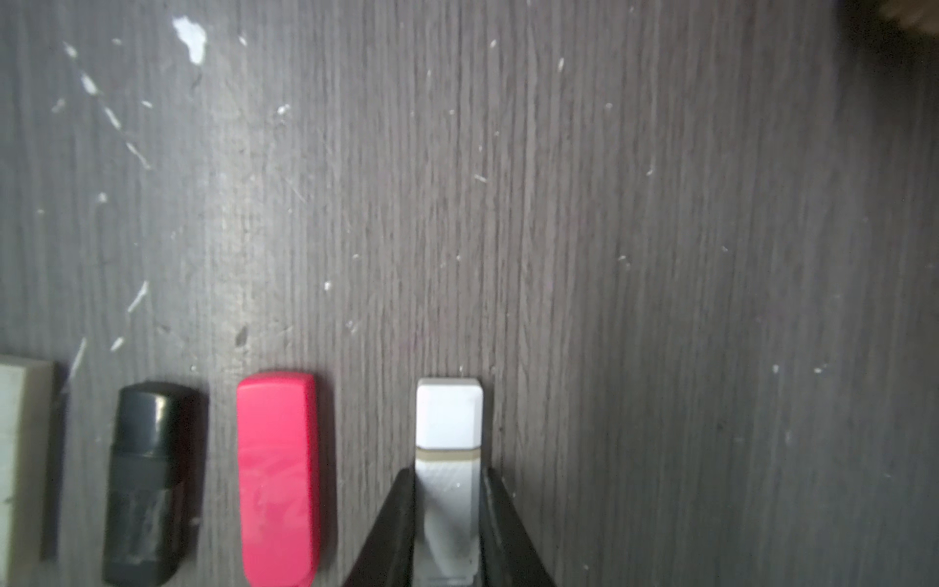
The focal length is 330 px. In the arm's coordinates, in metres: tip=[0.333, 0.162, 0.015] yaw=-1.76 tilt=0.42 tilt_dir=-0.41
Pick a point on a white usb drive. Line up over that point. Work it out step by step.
White usb drive: pixel (447, 431)
Spot straight below the gripper: (454, 483)
Offset right in the picture ≈ -0.003 m
Offset up in the picture ≈ 0.017 m
Picture right, in the arm's axes = (cos(yaw), sin(yaw)) = (cos(-1.76), sin(-1.76)) = (-0.188, -0.982)
Picture up, in the arm's axes = (-sin(yaw), cos(yaw)) = (0.982, -0.188)
Move = offset right * picture right + offset up * picture up = -0.003 * (-0.188, -0.982) + 0.017 * (0.982, -0.188) = (0.017, 0.000) m
New position = tip + move = (0.333, 0.162) + (0.017, 0.000) = (0.350, 0.162) m
Length of the move = sqrt(0.017^2 + 0.000^2) = 0.017 m
Lined up before the move (within 0.02 m)? 0.017 < 0.02, so yes
